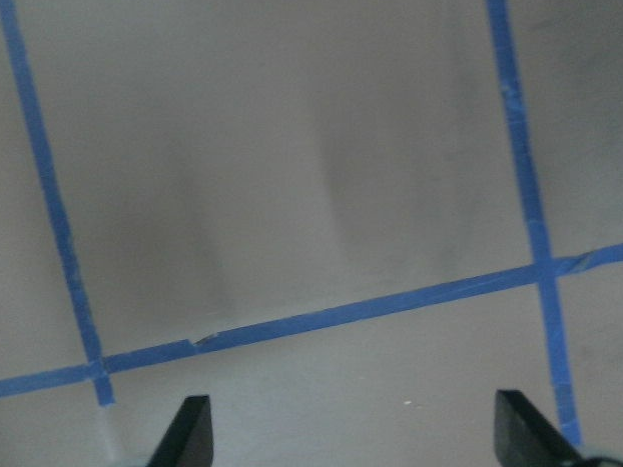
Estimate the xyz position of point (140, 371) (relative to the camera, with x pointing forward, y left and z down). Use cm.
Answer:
(26.0, 9.5, 7.7)

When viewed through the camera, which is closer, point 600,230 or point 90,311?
point 600,230

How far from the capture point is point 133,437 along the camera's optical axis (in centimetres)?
26.5

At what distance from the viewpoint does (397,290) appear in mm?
246

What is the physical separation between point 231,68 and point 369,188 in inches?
3.68

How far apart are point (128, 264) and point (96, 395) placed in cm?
7.9

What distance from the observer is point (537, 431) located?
118 millimetres

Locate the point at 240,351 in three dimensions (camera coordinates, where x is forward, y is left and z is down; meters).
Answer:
(0.255, 0.039, 0.065)

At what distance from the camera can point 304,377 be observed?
0.835 feet

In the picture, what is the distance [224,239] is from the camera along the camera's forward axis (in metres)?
0.249

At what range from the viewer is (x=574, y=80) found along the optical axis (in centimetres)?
22.9

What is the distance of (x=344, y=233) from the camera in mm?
244

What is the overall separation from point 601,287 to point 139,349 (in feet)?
0.816

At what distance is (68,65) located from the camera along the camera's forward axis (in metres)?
0.244

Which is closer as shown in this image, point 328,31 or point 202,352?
point 328,31

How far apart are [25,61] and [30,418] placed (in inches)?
7.85

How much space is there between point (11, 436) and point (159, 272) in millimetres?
135

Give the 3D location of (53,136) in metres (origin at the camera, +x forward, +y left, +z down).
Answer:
(0.249, 0.137, -0.052)

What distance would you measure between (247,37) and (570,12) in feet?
0.523

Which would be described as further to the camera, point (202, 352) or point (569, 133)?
point (202, 352)

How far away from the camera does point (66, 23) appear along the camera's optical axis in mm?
242
